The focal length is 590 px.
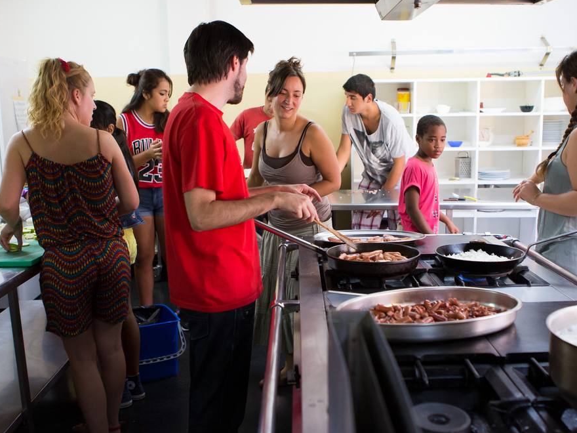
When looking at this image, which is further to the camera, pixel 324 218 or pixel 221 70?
pixel 324 218

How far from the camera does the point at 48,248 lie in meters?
2.16

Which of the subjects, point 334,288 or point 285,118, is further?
point 285,118

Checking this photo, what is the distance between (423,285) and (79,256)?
1.25 metres

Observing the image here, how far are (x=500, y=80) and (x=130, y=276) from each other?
464 cm

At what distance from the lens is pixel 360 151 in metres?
4.09

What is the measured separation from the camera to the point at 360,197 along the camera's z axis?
4199mm

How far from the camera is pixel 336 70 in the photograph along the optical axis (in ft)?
20.3

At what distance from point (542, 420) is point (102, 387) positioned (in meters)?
1.93

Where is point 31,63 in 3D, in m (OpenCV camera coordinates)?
(-2.66, -1.59, 6.29)

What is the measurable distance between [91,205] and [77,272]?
0.82 ft

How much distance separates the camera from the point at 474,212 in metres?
5.59

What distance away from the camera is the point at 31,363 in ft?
9.54

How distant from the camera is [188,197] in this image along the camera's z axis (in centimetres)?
167

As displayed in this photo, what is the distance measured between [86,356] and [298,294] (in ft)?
3.61

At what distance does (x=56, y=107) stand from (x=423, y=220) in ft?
5.19

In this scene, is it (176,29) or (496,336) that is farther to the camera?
(176,29)

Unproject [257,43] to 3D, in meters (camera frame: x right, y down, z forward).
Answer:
(-0.32, -1.80, 6.20)

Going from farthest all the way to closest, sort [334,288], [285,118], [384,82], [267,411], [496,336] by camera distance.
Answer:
[384,82] > [285,118] > [334,288] > [496,336] > [267,411]

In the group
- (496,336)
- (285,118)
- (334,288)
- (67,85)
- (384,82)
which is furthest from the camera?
(384,82)

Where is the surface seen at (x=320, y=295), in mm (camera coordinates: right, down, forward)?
(86, 206, 1525)

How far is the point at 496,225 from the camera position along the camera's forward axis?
5.91 meters

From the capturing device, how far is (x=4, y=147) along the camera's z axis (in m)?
5.06
